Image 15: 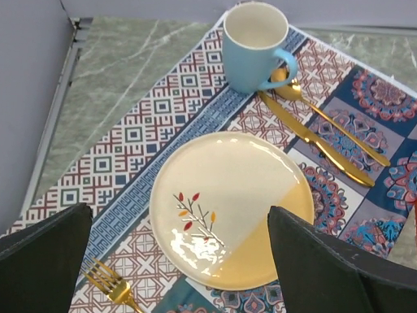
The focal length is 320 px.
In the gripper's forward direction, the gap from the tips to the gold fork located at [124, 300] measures 4.2cm.
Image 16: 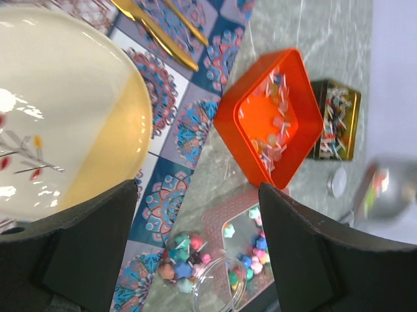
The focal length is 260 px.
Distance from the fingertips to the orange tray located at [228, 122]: 23.4cm.
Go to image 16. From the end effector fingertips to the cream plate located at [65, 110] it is 19.3cm.
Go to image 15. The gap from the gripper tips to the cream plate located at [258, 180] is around 28.9cm.
